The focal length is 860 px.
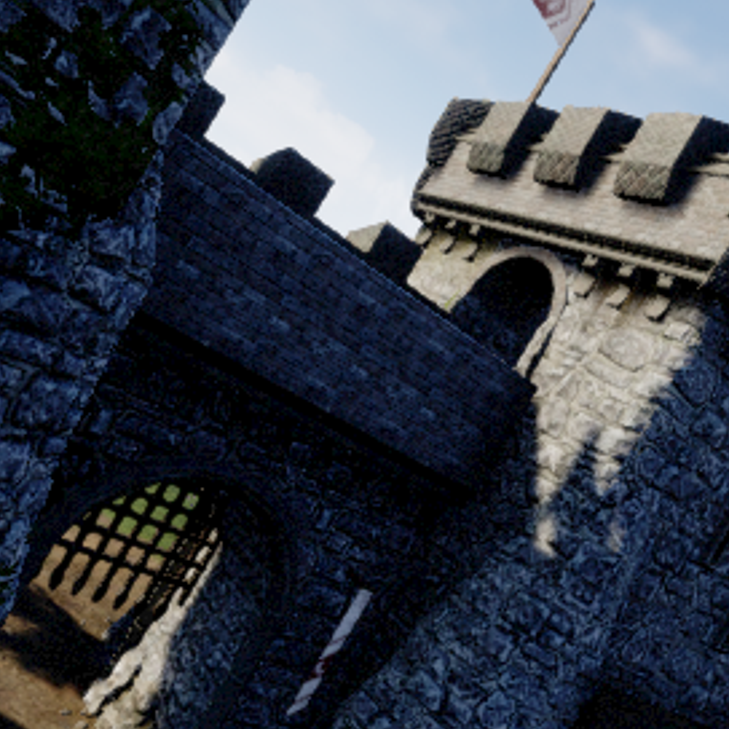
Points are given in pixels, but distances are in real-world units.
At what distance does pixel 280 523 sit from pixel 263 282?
184 inches

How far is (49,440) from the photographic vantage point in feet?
33.3

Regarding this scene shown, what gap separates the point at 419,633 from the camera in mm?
16673

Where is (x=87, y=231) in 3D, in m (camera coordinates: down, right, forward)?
(-1.48, -3.10, 9.66)

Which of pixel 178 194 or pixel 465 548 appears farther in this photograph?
pixel 465 548

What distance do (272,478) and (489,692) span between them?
5429mm

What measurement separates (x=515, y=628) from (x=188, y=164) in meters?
9.78

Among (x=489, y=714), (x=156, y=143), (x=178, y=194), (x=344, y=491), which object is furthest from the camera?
(x=344, y=491)

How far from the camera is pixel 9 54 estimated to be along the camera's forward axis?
344 inches

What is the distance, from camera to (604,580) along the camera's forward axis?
15441 millimetres

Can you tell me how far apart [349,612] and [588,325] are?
294 inches

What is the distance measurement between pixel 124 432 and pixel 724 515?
39.6 feet

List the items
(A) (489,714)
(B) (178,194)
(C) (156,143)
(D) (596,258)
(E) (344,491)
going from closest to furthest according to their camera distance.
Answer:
1. (C) (156,143)
2. (B) (178,194)
3. (A) (489,714)
4. (E) (344,491)
5. (D) (596,258)

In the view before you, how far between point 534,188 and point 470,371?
5.64 metres

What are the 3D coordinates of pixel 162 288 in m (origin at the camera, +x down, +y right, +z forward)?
(-1.16, -3.08, 13.15)

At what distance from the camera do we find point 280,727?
17.6 meters

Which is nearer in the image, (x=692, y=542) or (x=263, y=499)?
(x=263, y=499)

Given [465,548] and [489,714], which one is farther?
[465,548]

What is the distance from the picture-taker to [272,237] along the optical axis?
13.8m

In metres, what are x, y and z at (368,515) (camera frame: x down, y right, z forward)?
(3.04, 0.10, 17.14)

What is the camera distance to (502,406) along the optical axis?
17437 millimetres

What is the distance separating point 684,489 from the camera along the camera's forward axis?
657 inches

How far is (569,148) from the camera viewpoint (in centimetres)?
1888
